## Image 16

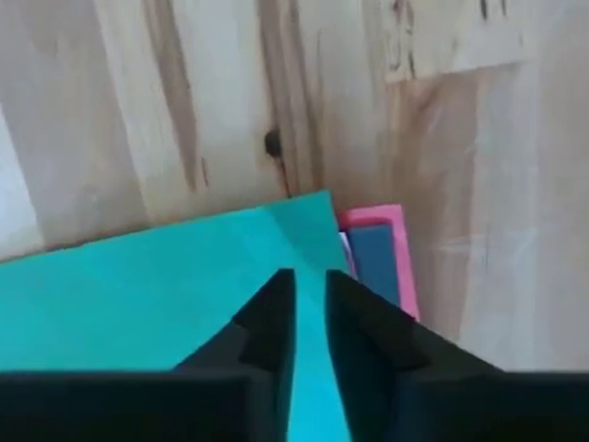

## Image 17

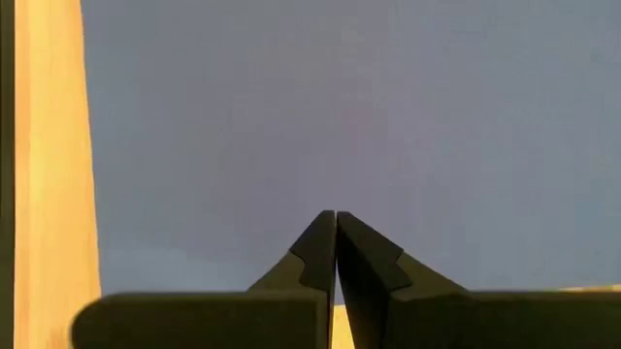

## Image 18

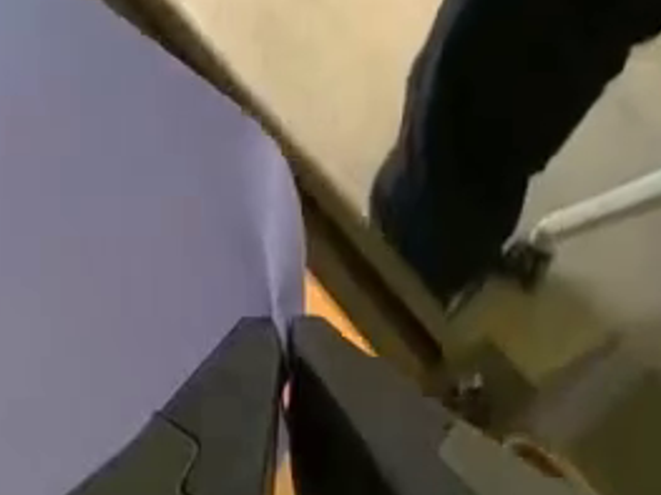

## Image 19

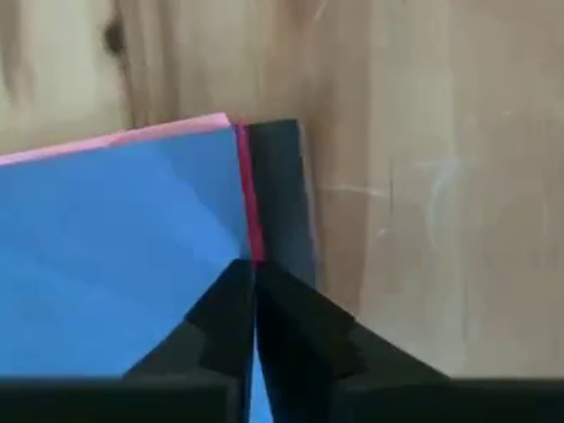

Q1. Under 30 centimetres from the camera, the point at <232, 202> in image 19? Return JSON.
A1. {"answer": true}

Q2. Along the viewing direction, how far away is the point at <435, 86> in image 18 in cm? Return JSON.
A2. {"answer_cm": 61.2}

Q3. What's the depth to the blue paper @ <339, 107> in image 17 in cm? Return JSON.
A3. {"answer_cm": 17.0}

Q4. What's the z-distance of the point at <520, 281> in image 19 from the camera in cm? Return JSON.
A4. {"answer_cm": 12.1}

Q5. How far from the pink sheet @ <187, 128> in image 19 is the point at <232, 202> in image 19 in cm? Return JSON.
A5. {"answer_cm": 2.2}

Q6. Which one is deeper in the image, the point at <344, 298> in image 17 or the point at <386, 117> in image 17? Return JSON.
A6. {"answer": "point at <386, 117> in image 17"}

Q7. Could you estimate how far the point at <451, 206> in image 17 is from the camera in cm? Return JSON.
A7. {"answer_cm": 17.5}

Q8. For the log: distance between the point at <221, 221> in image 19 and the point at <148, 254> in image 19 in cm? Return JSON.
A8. {"answer_cm": 2.1}

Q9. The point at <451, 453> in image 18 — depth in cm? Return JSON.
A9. {"answer_cm": 7.1}

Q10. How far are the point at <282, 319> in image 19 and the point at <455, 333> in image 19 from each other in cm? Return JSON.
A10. {"answer_cm": 6.2}

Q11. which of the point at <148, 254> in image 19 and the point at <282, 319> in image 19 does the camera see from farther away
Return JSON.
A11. {"answer": "point at <148, 254> in image 19"}

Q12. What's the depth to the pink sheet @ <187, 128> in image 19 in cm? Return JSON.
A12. {"answer_cm": 11.2}

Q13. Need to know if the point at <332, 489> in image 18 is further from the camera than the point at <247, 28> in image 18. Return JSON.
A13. {"answer": false}

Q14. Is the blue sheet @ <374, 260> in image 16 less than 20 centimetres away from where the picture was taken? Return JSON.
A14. {"answer": true}

